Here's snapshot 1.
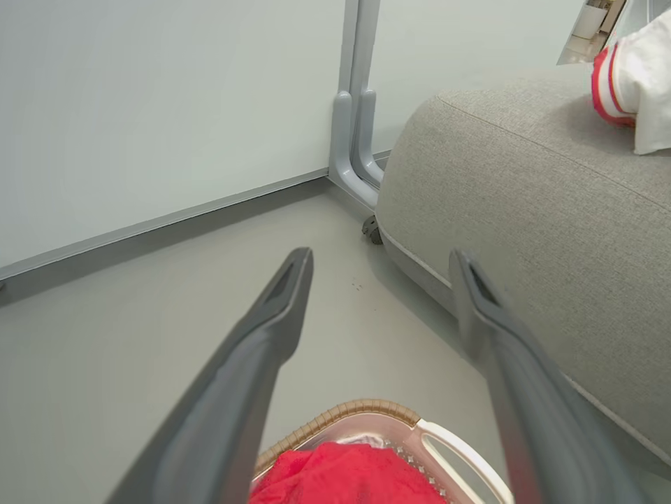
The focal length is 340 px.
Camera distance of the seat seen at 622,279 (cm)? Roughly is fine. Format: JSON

{"estimate_cm": 29}

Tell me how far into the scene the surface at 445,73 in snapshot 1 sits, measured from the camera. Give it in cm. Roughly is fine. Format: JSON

{"estimate_cm": 80}

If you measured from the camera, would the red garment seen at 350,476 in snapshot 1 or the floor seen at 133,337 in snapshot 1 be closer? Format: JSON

{"estimate": "red garment"}

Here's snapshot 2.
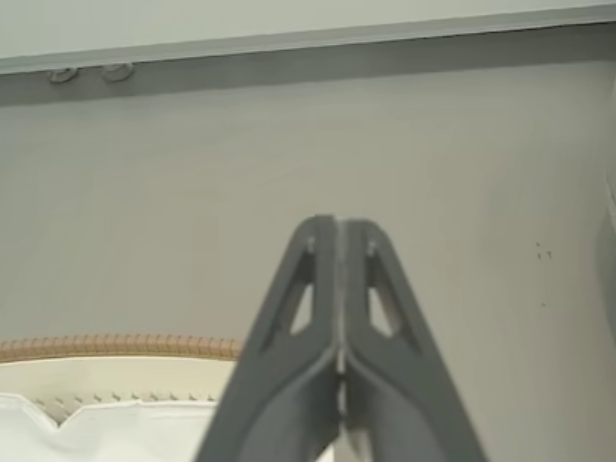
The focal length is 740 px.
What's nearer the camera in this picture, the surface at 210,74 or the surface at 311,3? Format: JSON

{"estimate": "surface at 311,3"}

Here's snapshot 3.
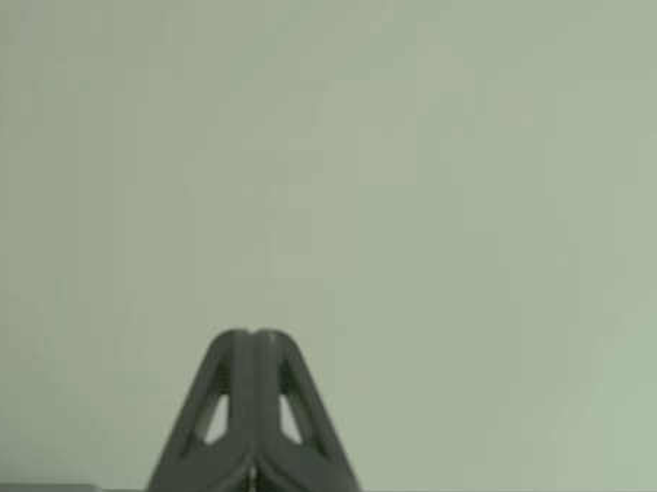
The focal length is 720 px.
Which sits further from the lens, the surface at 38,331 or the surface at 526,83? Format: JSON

{"estimate": "surface at 38,331"}

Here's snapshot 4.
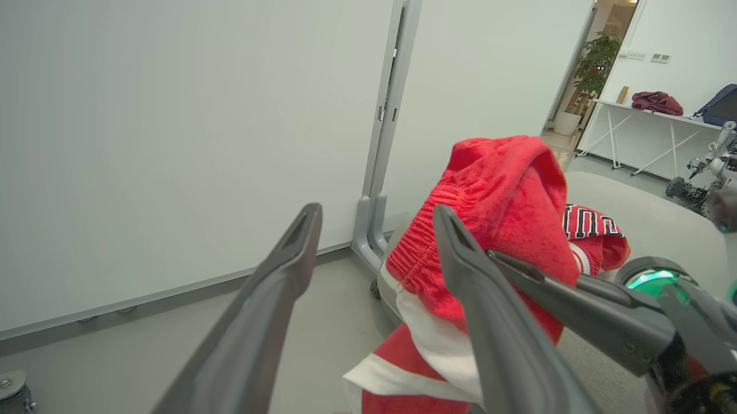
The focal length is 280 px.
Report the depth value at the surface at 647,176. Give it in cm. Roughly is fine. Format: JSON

{"estimate_cm": 309}

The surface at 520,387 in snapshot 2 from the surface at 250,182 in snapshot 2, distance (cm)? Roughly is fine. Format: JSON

{"estimate_cm": 32}

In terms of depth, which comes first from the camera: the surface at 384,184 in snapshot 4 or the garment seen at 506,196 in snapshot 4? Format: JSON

{"estimate": "garment seen at 506,196 in snapshot 4"}

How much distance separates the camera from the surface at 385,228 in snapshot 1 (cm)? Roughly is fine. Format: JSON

{"estimate_cm": 53}

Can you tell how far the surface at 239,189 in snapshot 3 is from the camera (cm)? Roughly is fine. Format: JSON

{"estimate_cm": 69}

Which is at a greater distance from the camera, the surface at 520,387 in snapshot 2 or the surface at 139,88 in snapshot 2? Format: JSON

{"estimate": "surface at 139,88 in snapshot 2"}

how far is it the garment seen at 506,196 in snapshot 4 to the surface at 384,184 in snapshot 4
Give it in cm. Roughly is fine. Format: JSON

{"estimate_cm": 74}

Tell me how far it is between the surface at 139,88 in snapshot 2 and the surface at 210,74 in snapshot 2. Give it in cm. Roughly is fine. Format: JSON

{"estimate_cm": 9}

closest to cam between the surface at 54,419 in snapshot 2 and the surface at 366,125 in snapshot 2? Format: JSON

{"estimate": "surface at 54,419 in snapshot 2"}

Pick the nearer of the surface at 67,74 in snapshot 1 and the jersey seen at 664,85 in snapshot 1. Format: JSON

{"estimate": "jersey seen at 664,85 in snapshot 1"}

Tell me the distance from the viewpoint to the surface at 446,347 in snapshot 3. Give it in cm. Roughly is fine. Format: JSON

{"estimate_cm": 78}

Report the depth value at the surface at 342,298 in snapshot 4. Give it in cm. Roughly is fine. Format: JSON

{"estimate_cm": 78}

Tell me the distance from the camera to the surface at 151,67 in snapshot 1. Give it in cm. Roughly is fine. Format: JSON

{"estimate_cm": 44}

